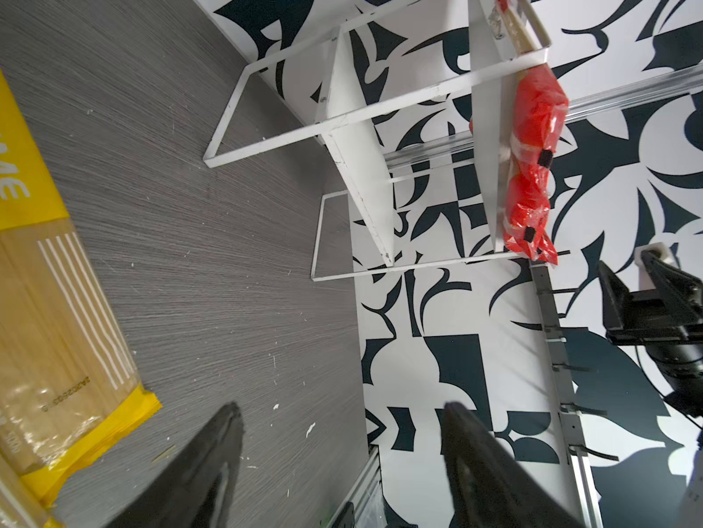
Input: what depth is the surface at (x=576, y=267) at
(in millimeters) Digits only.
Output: 698
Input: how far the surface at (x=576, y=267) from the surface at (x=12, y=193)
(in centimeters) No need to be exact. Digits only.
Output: 89
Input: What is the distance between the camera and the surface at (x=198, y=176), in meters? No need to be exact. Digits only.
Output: 0.34
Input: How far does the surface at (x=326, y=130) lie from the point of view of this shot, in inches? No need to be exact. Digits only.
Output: 12
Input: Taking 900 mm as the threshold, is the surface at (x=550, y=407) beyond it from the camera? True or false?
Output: false
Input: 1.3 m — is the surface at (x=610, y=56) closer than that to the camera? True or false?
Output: true
